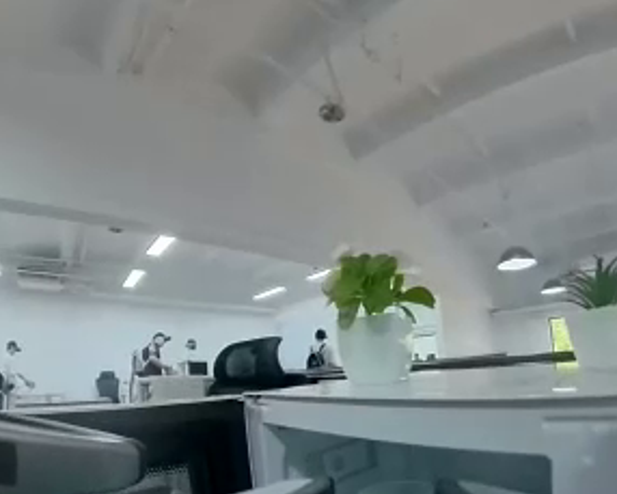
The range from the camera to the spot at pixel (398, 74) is 114.1 in.
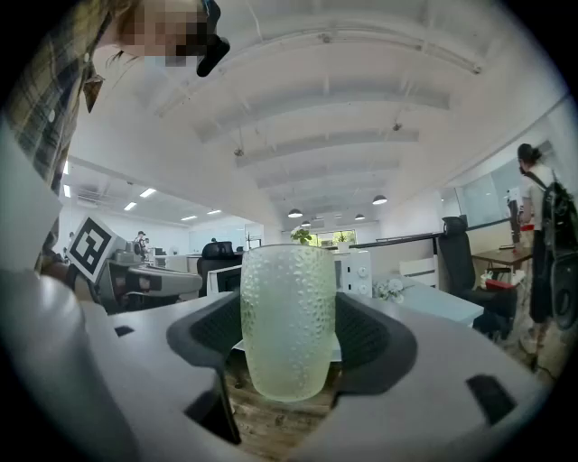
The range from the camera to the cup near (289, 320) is 2.8 in.
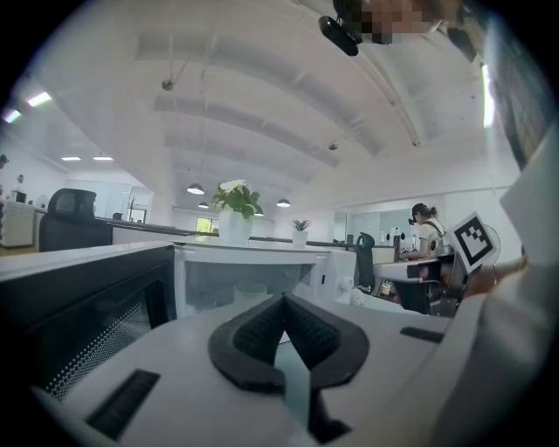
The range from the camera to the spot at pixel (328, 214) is 169.2 in.
